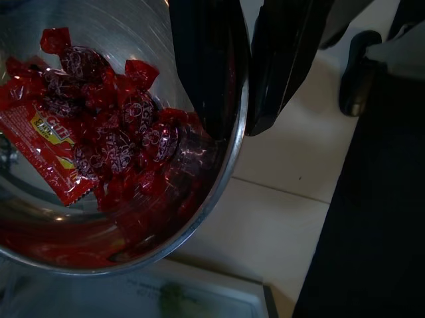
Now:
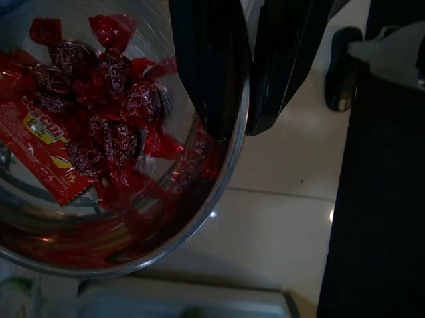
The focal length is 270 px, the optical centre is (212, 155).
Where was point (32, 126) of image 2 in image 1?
moved
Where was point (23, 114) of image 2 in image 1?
moved
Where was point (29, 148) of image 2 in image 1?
moved
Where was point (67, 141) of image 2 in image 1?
moved
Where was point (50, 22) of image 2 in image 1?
moved
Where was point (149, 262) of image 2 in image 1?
moved
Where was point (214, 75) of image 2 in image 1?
on the gripper
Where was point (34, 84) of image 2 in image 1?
moved
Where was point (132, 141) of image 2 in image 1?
moved
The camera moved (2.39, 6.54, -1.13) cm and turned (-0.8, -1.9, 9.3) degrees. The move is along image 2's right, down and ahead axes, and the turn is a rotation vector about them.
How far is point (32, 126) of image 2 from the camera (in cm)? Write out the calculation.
Same point in image 1: it moved, so can't triangulate
Depth ≈ 15.5 cm
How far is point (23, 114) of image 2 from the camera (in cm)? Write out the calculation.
Same point in image 1: it moved, so can't triangulate
Depth ≈ 15.0 cm
